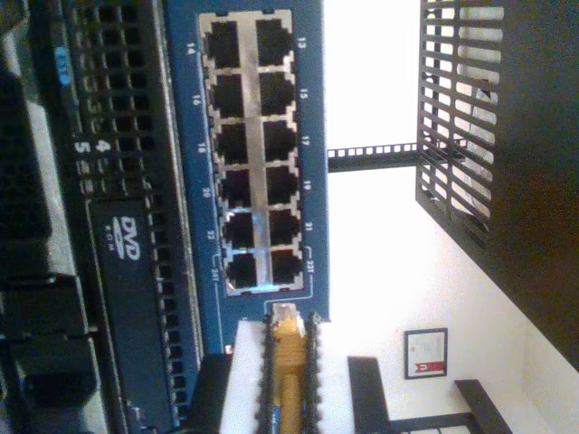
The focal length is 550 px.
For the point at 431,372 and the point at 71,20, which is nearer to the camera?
the point at 71,20

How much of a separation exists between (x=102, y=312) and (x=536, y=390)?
3.543 meters

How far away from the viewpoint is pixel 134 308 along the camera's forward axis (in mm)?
168

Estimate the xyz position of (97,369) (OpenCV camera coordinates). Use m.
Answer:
(-0.062, 0.048, 0.174)

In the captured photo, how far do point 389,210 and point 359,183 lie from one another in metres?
0.219

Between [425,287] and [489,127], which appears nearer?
[489,127]

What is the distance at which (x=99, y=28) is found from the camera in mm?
141

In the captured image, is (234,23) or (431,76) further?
(431,76)

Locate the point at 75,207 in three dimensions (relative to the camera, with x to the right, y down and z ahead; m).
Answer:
(-0.062, -0.002, 0.156)

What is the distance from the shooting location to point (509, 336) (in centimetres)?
329.9

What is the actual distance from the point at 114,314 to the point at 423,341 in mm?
3435

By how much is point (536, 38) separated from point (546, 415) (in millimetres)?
3336

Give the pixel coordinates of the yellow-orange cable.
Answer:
[289, 371]

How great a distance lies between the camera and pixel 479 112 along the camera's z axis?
42.6cm

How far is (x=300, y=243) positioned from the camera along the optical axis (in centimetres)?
17.9

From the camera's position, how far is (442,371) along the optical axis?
345.0cm

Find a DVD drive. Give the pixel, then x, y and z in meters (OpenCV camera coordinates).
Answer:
(131,297), at (-0.050, 0.025, 0.167)

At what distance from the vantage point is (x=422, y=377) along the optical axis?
3398 millimetres

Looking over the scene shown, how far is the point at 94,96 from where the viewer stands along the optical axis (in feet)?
0.477
